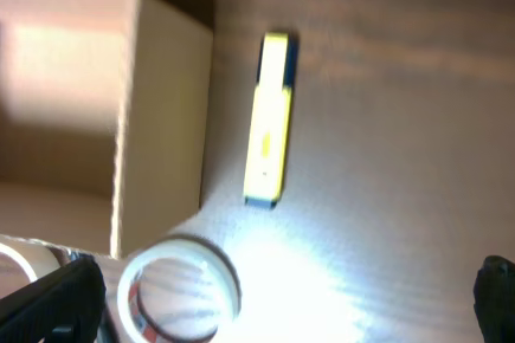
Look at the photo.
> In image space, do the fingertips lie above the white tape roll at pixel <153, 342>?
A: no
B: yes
B
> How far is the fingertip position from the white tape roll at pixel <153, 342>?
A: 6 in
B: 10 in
B
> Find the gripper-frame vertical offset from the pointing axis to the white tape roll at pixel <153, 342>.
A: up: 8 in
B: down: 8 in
B
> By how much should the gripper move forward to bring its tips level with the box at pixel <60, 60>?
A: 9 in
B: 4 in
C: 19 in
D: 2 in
A
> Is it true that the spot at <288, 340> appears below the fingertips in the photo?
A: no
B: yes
B
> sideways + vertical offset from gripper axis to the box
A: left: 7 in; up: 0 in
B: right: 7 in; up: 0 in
A
